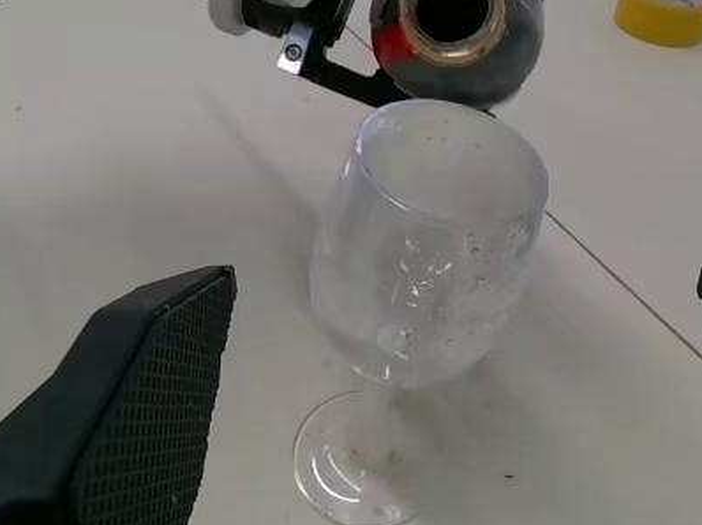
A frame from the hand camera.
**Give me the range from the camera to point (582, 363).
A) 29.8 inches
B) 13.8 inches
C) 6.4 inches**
B)

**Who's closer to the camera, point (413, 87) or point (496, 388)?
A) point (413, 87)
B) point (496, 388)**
A)

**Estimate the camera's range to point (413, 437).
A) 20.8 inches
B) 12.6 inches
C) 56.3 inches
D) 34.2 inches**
B)

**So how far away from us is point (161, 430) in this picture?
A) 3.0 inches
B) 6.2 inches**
A)

